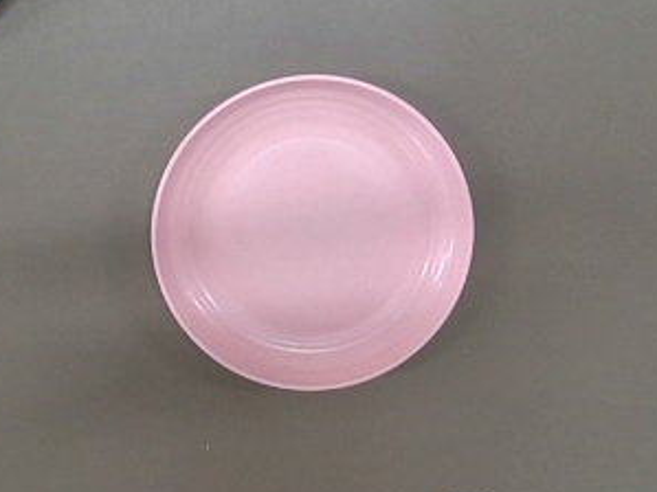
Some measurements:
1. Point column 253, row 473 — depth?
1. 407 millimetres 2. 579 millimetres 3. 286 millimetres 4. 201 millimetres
2
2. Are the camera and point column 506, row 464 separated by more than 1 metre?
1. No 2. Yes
1
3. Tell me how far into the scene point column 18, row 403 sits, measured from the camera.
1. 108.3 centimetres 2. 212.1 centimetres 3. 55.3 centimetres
3
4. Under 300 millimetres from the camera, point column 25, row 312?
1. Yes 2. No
2
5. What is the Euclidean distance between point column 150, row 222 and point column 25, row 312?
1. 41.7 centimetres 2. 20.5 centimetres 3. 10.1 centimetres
3
